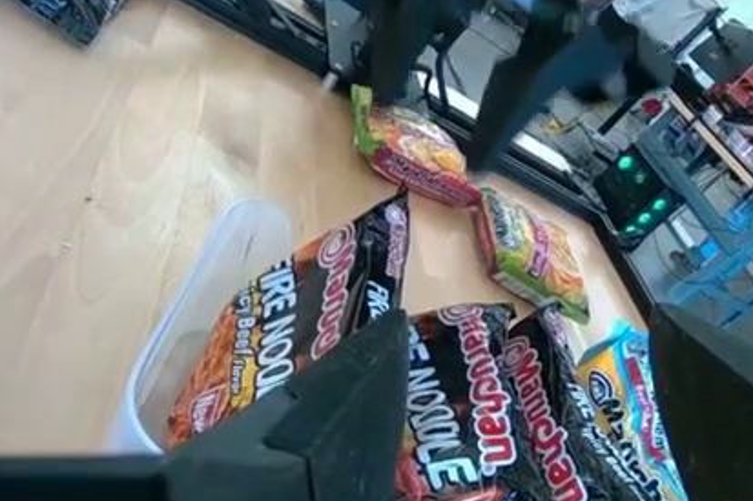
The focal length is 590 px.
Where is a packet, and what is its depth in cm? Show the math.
Position in the image: (323, 292)
Edge pixels: (184, 387), (409, 235)
Span in the image = sqrt((409 - 184)^2 + (387 - 235)^2) = 272 px
True span ≈ 11.5 cm
Distance = focal length * true span / span in the image = 590 * 11.5 / 272 = 24.9 cm
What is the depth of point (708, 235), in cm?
364.7
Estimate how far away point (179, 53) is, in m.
0.465
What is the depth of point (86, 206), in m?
0.308
